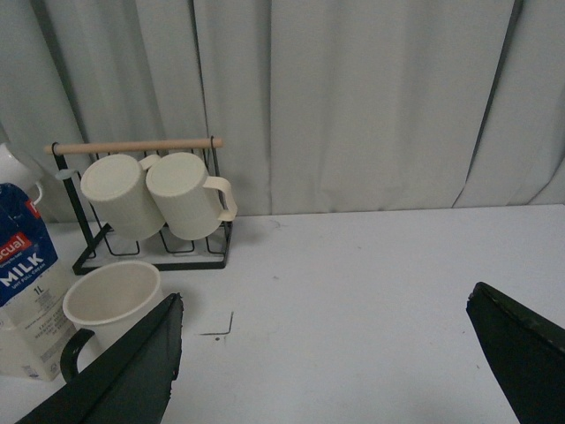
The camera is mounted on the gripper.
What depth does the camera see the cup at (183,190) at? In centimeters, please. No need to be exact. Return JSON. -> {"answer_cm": 42}
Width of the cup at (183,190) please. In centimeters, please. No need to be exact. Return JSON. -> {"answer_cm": 9}
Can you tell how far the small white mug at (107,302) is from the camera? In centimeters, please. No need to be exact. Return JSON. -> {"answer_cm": 40}
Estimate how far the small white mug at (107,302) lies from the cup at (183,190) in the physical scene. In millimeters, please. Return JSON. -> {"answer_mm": 153}
